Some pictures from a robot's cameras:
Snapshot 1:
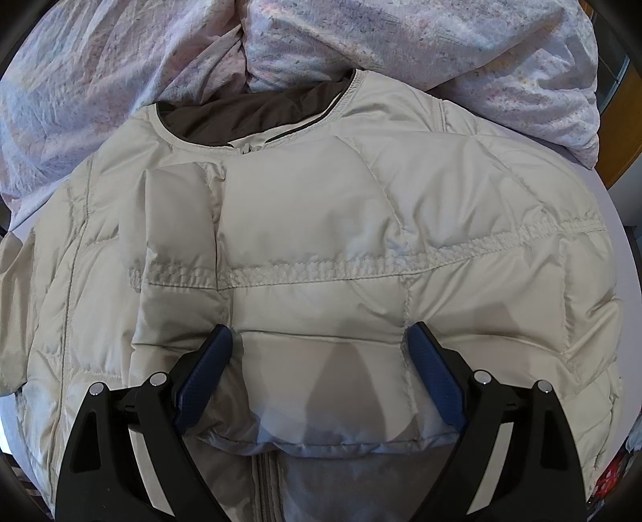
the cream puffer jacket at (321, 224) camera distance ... 4.1 in
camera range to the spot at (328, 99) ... 6.8 in
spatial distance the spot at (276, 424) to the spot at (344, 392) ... 1.2 in
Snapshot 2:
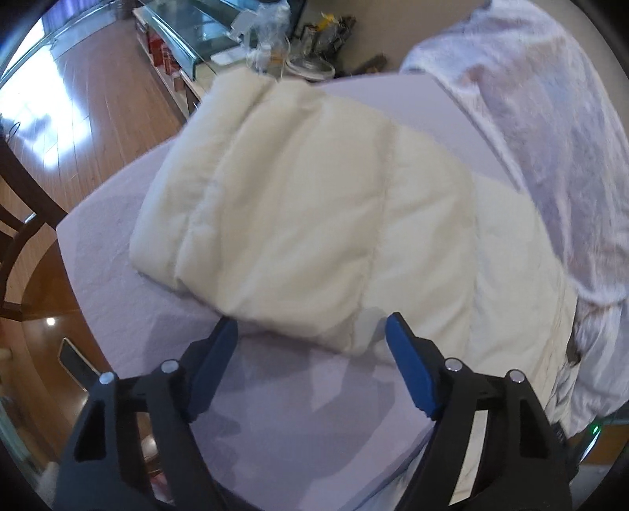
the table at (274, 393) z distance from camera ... 4.8 in
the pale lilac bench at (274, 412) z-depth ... 4.7 in
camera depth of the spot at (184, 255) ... 3.9 in
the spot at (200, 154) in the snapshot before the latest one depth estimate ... 5.8 in
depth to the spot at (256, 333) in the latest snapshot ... 5.0 in
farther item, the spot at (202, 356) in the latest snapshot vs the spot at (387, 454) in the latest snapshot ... the spot at (387, 454) in the latest snapshot
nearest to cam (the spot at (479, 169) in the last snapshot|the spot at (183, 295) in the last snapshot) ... the spot at (183, 295) in the last snapshot
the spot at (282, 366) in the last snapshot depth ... 5.0 in
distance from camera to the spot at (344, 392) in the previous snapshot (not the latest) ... 3.4 in
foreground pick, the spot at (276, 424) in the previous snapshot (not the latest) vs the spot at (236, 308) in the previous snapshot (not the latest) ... the spot at (276, 424) in the previous snapshot (not the latest)
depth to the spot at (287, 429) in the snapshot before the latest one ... 3.1 in
